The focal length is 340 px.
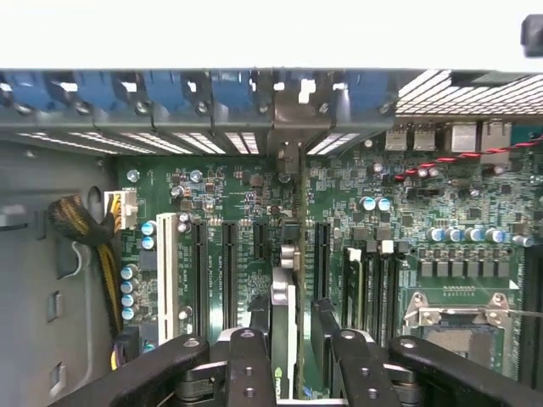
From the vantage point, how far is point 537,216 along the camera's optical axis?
0.225 metres

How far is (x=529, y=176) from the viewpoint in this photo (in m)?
0.224

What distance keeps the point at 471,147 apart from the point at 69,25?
0.668ft

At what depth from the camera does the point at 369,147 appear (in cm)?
21.5

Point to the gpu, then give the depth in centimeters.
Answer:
(283, 323), 13.0 centimeters

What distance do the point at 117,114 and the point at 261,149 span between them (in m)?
0.088

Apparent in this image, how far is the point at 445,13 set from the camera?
7.1cm

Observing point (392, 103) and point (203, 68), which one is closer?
point (203, 68)

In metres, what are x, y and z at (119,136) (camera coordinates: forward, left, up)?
(0.134, 0.061, 0.029)

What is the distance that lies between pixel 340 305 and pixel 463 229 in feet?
0.323

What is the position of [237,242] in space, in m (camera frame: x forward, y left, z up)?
(0.225, 0.022, -0.024)

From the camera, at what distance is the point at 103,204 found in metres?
0.213

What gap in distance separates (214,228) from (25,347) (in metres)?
0.116

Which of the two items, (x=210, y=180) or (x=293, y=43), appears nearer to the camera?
(x=293, y=43)

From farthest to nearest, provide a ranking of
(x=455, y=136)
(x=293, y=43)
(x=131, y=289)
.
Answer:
(x=131, y=289) → (x=455, y=136) → (x=293, y=43)

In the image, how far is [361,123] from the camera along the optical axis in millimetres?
114

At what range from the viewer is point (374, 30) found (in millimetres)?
70

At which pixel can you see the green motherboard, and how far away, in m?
(407, 212), 0.225 m

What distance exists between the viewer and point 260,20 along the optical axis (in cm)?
7.0
